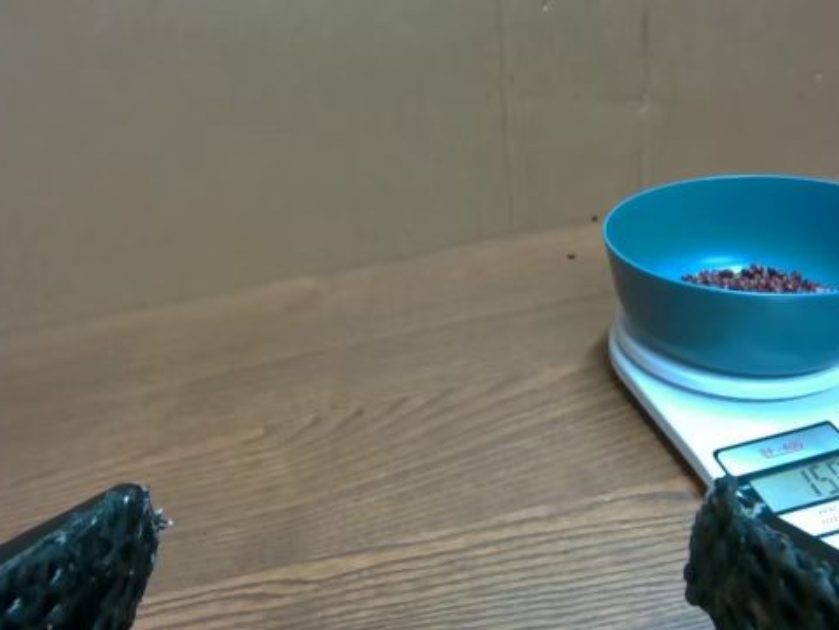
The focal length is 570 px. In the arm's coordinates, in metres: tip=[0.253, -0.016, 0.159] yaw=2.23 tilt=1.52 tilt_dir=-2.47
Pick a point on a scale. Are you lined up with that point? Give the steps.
Scale: at (824, 459)
Going straight down, the gripper lands: below the picture
Offset right in the picture ≈ 0.176 m
Offset up in the picture ≈ 0.143 m
Picture right, in the arm's axes = (cos(yaw), sin(yaw)) = (cos(2.23), sin(2.23)) = (-0.612, 0.790)
Picture up, in the arm's axes = (-sin(yaw), cos(yaw)) = (-0.790, -0.612)
Move = offset right · picture right + offset up · picture up = 0.176 · (-0.612, 0.790) + 0.143 · (-0.790, -0.612) = (-0.221, 0.052) m
Target = tip + move = (0.253, -0.016) + (-0.221, 0.052) = (0.032, 0.036) m
Distance to move = √((-0.221)² + 0.052²) = 0.227 m
Lined up (within 0.02 m)? 0.227 ≥ 0.02, so no
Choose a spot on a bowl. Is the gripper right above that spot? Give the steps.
Bowl: at (771, 272)
Going straight down, the gripper lands: below the picture
Offset right in the picture ≈ 0.216 m
Offset up in the picture ≈ 0.285 m
Picture right, in the arm's axes = (cos(yaw), sin(yaw)) = (cos(2.23), sin(2.23)) = (-0.612, 0.790)
Picture up, in the arm's axes = (-sin(yaw), cos(yaw)) = (-0.790, -0.612)
Move = offset right · picture right + offset up · picture up = 0.216 · (-0.612, 0.790) + 0.285 · (-0.790, -0.612) = (-0.357, -0.004) m
Target = tip + move = (0.253, -0.016) + (-0.357, -0.004) = (-0.104, -0.020) m
Distance to move = √((-0.357)² + (-0.004)²) = 0.357 m
Lined up (within 0.02 m)? 0.357 ≥ 0.02, so no
